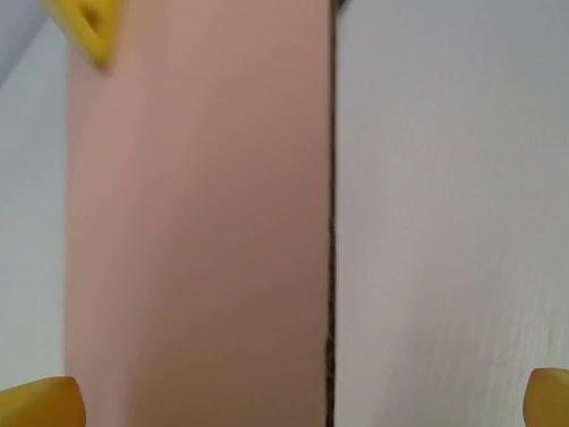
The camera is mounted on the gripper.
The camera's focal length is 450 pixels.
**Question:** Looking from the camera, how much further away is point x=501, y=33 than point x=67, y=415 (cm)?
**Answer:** approx. 17.5 cm

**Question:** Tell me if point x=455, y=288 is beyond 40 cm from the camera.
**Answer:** nope

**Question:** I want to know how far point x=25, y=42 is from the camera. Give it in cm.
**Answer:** approx. 53.4 cm

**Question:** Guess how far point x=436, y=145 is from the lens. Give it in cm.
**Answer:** approx. 24.1 cm

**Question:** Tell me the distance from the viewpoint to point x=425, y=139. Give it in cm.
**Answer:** approx. 24.6 cm

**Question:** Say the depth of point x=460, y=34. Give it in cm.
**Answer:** approx. 27.4 cm

